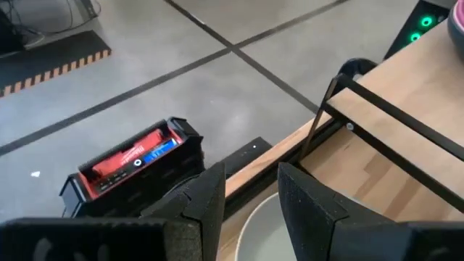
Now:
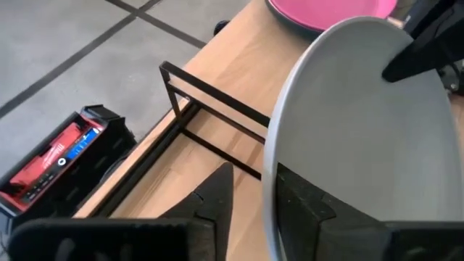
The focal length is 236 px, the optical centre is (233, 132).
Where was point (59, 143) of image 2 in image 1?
[141, 145]
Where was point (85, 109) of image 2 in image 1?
[172, 119]
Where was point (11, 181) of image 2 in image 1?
[93, 168]
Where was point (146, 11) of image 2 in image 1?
[241, 48]
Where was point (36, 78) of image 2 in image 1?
[135, 86]
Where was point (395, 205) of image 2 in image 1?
out of view
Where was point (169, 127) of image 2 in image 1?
[283, 158]
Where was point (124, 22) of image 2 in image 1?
[218, 54]
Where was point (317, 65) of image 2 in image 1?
out of view
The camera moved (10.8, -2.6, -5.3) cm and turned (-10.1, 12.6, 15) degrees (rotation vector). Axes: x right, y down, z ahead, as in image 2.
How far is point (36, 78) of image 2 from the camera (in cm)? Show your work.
Match in image 1: (135, 86)
Lens distortion: small
Corrected for the turn = (135, 86) rotated by (10.1, -12.6, -15) degrees = (44, 72)
Shift in x = 44 − 36 = 8 px, too small to triangulate
Depth by eye ≈ 150.4 cm
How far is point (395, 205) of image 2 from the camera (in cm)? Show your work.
Match in image 1: out of view, so can't triangulate
Depth by eye ≈ 17.0 cm
